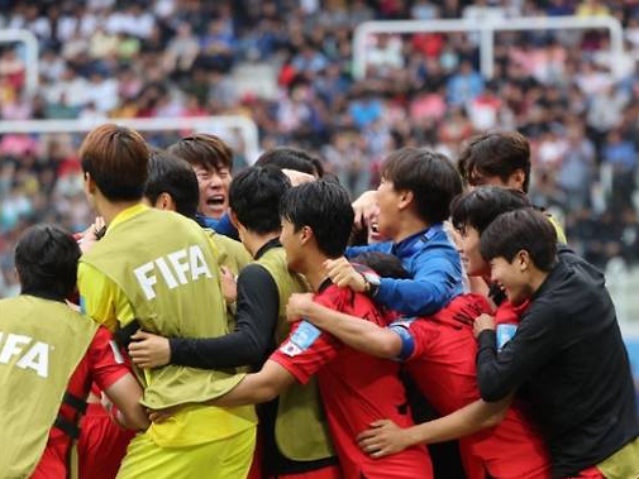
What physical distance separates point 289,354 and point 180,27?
3648 cm

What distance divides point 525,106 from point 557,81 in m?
1.13

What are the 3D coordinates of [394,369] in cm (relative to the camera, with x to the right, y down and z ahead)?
(28, 50, 1143)

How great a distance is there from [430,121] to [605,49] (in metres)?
4.22

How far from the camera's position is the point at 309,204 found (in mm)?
10985

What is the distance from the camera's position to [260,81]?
45712mm

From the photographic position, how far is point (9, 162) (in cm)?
3859

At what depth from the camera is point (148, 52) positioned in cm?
4648

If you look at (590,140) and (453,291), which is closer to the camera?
(453,291)

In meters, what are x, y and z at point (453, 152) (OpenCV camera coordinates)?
(1.70, -1.11, 38.11)

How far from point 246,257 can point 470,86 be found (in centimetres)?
2959

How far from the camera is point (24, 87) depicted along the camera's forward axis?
146 feet

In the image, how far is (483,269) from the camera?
11.5 m

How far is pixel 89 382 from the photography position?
11.4 meters

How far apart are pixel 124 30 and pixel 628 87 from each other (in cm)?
1009

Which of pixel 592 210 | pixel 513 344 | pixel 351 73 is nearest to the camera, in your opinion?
pixel 513 344

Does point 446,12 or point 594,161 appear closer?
point 594,161

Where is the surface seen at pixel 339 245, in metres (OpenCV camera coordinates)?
(0.08, 0.02, 11.20)

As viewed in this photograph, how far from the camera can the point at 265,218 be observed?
38.3 ft

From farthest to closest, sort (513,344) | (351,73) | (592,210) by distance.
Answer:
(351,73)
(592,210)
(513,344)

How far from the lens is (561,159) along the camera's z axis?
37.4 m

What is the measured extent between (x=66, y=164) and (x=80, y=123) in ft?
7.96
